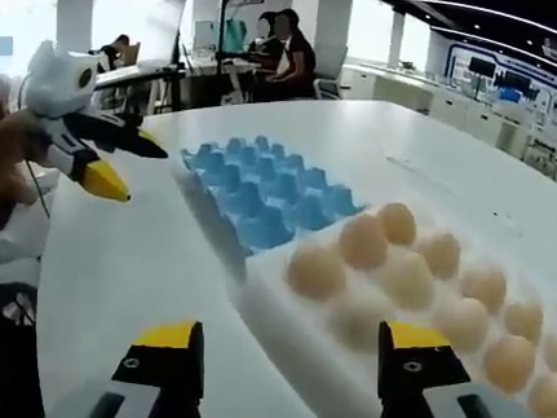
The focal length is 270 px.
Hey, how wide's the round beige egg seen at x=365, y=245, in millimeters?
I'd say 38 millimeters.

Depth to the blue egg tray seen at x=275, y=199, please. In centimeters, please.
The blue egg tray seen at x=275, y=199 sits about 26.6 centimeters away.

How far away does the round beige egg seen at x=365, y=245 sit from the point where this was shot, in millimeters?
Somewhere near 202 millimeters.

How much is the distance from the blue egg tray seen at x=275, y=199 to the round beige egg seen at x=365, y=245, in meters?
Roughly 0.102 meters in a straight line.

